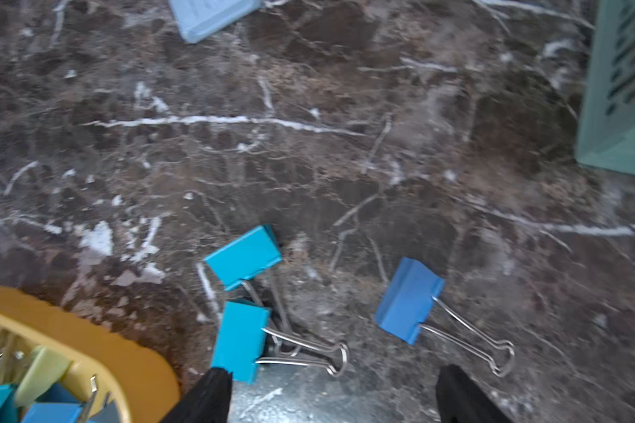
Would the horizontal pixel coordinate of the centre be larger than that of the shallow yellow plastic storage box at column 133, row 371? -> yes
Should a rope on the shallow yellow plastic storage box at column 133, row 371 be pulled rightwards to centre it in the frame? -> yes
